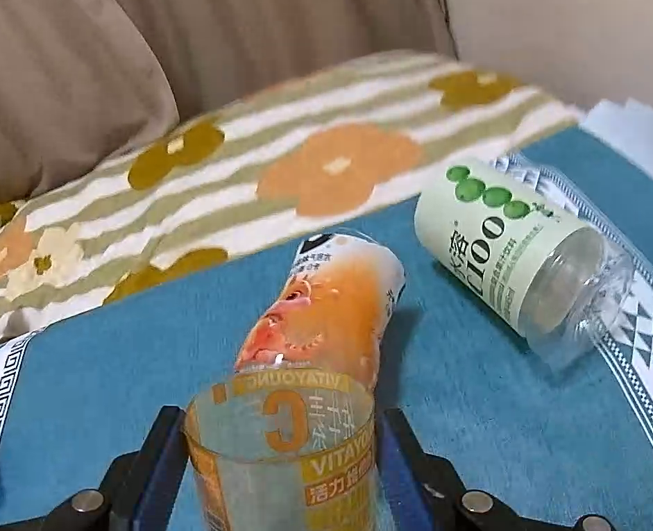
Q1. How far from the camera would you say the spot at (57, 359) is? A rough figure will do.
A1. Roughly 11 inches

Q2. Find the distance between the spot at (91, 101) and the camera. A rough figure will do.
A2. Roughly 42 inches

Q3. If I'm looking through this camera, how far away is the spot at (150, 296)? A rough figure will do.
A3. Roughly 12 inches

